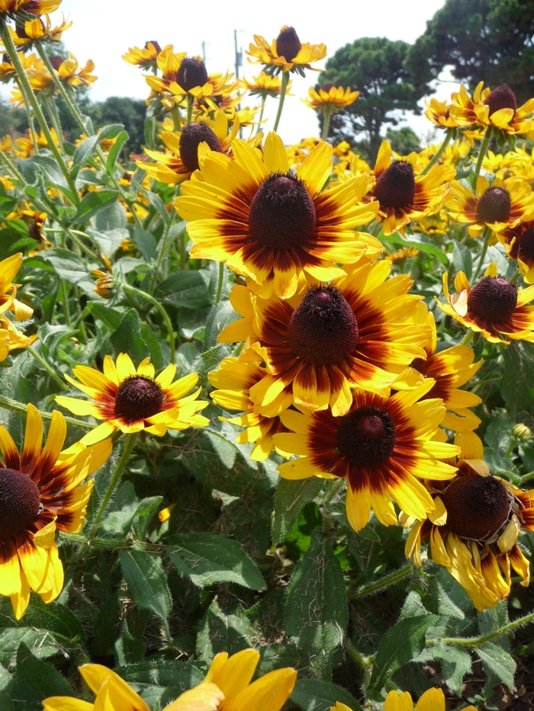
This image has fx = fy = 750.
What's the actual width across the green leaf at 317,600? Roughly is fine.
Around 3 centimeters.
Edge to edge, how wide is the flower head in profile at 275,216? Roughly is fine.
Around 10 centimeters.
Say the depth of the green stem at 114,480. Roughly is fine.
Around 38 centimeters.
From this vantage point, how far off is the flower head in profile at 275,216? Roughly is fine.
Around 35 centimeters.
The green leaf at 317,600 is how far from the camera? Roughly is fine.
Around 39 centimeters.
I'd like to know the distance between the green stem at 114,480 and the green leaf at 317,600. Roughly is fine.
Around 12 centimeters.
